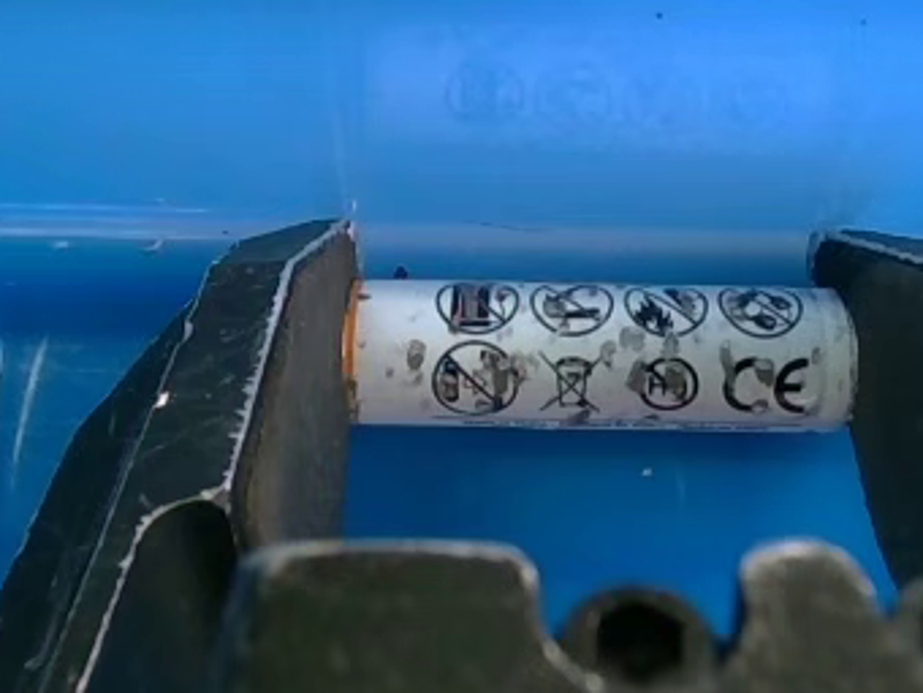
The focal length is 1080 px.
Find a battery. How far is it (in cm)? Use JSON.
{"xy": [606, 354], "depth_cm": 9.4}
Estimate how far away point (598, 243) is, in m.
0.112
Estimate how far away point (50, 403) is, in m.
0.106
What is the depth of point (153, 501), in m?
0.060
